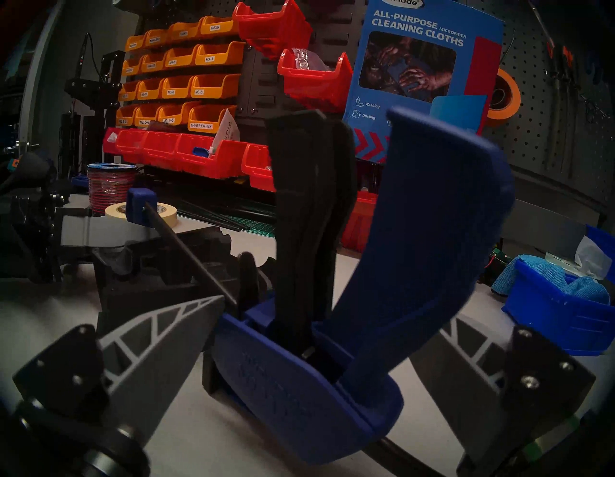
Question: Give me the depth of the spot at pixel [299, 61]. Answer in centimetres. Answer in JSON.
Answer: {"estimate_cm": 36.7}

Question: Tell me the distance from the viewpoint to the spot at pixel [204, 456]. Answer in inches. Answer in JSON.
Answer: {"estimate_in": 3.8}

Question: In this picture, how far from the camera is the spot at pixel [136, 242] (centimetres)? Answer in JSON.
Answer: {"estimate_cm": 17.8}

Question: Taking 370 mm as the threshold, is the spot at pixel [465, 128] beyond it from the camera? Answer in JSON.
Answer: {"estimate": false}

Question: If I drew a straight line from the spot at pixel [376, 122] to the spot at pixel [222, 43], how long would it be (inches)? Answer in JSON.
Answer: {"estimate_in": 18.7}

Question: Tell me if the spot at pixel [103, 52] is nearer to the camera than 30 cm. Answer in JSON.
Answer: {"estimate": false}

